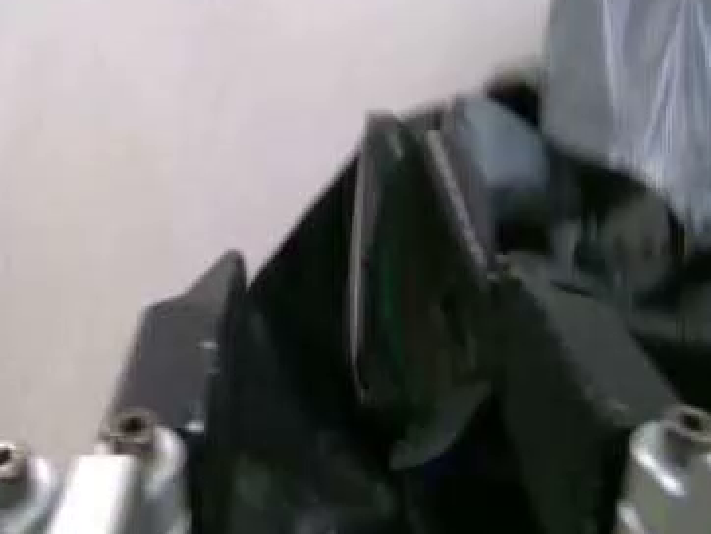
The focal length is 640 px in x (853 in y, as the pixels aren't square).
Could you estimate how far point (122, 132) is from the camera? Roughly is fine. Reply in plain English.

Point (122, 132) sits 25 inches from the camera.

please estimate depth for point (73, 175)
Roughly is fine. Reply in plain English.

Relative to the camera, point (73, 175) sits at a depth of 27 inches.

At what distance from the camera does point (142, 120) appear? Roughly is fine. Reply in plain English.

Point (142, 120) appears at a camera distance of 25 inches.

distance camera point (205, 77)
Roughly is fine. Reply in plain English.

The image puts point (205, 77) at a depth of 24 inches.

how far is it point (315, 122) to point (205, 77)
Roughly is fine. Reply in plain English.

The 3D distance between point (315, 122) and point (205, 77) comes to 5 inches.

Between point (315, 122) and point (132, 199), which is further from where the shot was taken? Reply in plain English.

Given point (132, 199) and point (315, 122), the farther one from the lens is point (132, 199).

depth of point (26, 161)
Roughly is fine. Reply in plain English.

The depth of point (26, 161) is 28 inches.

